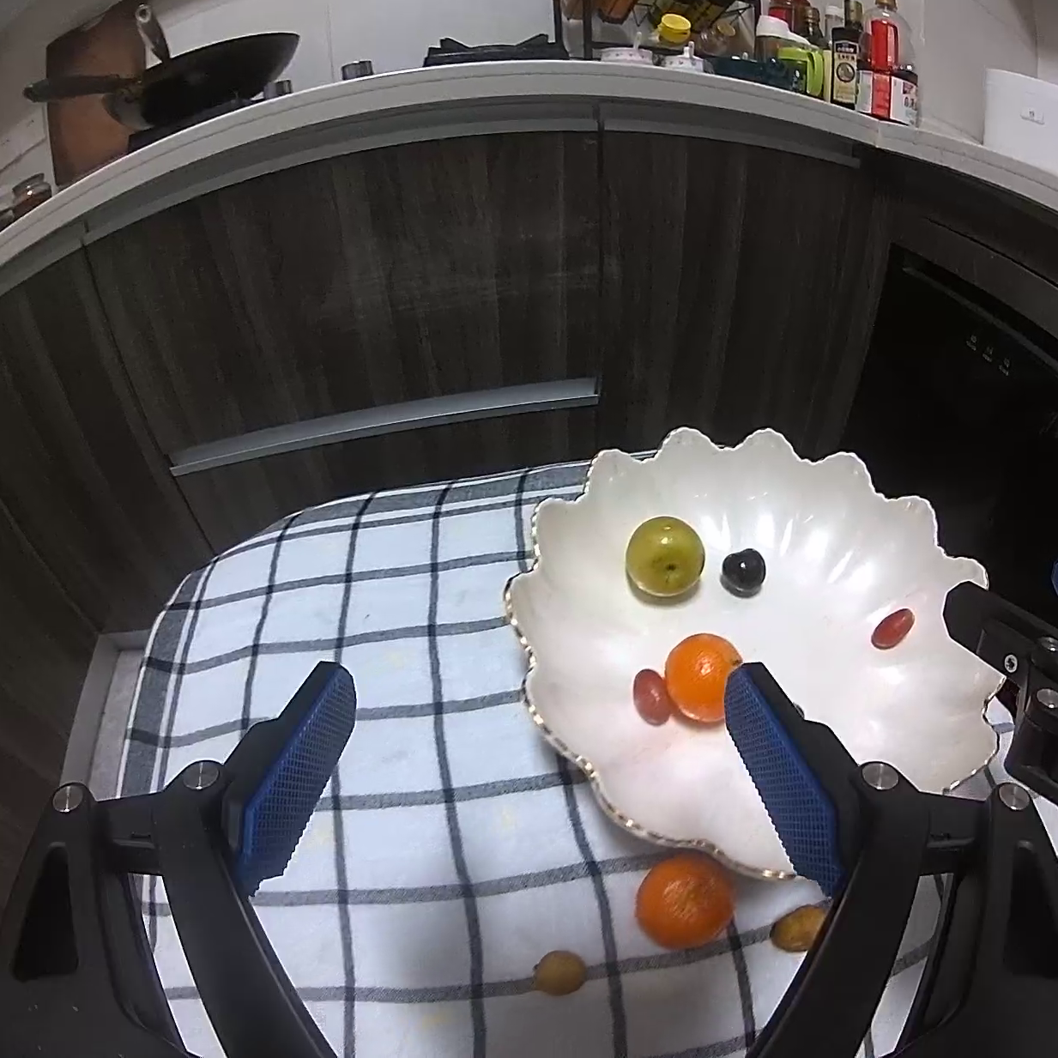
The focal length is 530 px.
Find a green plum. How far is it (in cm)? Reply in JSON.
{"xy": [664, 556], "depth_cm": 29.9}
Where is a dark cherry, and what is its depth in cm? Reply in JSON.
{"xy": [742, 571], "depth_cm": 31.2}
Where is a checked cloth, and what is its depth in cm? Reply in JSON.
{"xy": [392, 629], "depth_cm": 31.8}
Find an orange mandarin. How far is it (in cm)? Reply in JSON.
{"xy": [701, 675], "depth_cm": 24.2}
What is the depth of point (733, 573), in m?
0.315
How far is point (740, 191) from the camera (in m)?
0.491
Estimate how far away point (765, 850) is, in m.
0.180
